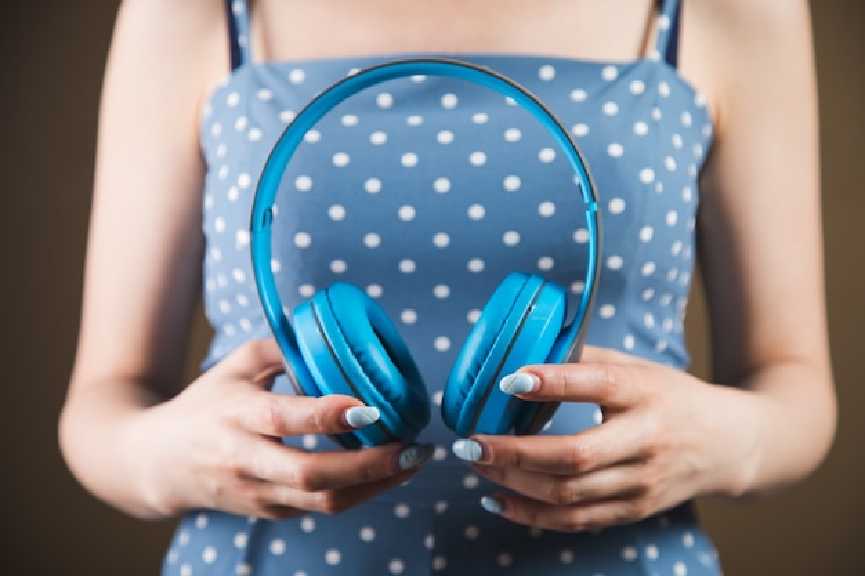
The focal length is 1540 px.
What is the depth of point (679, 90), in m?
0.916
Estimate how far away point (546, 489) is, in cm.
75.7
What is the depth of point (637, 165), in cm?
87.4
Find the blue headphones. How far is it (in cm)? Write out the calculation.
Pixel: (375, 343)
Endpoints: (325, 91), (485, 431)
Span in the image = sqrt((485 - 325)^2 + (431 - 91)^2) = 376 px
Actual span: about 17.8 cm
Depth = focal length * actual span / span in the image = 1540 * 17.8 / 376 = 72.9 cm
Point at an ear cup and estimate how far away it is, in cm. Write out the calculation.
Pixel: (503, 354)
Endpoints: (460, 434), (542, 278)
Span in the image = sqrt((542 - 460)^2 + (434 - 278)^2) = 176 px
Actual span: about 8.3 cm
Depth = focal length * actual span / span in the image = 1540 * 8.3 / 176 = 72.6 cm
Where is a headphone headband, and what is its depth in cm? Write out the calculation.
Pixel: (364, 83)
Endpoints: (256, 191), (587, 171)
Span in the image = sqrt((587 - 256)^2 + (191 - 171)^2) = 332 px
Actual span: about 16.0 cm
Depth = focal length * actual span / span in the image = 1540 * 16.0 / 332 = 74.2 cm
